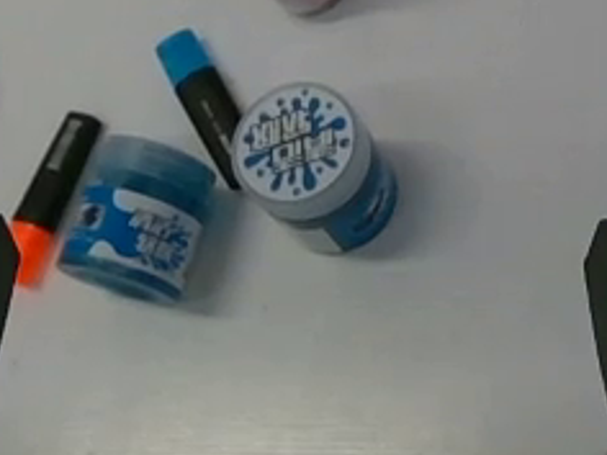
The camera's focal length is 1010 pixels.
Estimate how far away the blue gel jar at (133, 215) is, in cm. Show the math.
Real size ≈ 6.0 cm
Endpoints: (83, 199), (198, 237)
Size in the image = √((198 − 83)² + (237 − 199)²) = 121 px
Depth = focal length × real size ÷ size in the image = 1010 × 6.0 ÷ 121 = 50.1 cm
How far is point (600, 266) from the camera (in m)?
0.14
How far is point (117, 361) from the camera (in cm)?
52.6
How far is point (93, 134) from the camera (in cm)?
58.8
